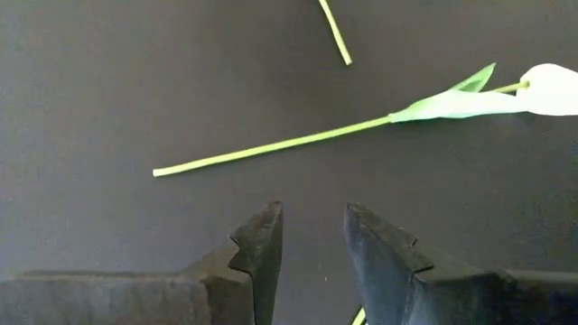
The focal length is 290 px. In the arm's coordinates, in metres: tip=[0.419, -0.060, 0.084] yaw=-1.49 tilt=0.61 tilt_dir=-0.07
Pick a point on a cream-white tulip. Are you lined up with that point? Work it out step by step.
Cream-white tulip: pixel (552, 88)
Where the gripper would land if lowered straight down: (292, 227)
Error right in the picture ≈ 0.199 m
Error up in the picture ≈ 0.103 m
Picture right, in the arm's axes = (cos(yaw), sin(yaw)) = (cos(-1.49), sin(-1.49)) = (0.081, -0.997)
Picture up, in the arm's axes = (-sin(yaw), cos(yaw)) = (0.997, 0.081)
Move = error right × picture right + error up × picture up = 0.199 × (0.081, -0.997) + 0.103 × (0.997, 0.081) = (0.119, -0.190) m
Goal = tip + move = (0.419, -0.060) + (0.119, -0.190) = (0.538, -0.250) m
Distance to move = √(0.119² + (-0.190)²) = 0.224 m
Lined up (within 0.02 m)? 0.224 ≥ 0.02, so no
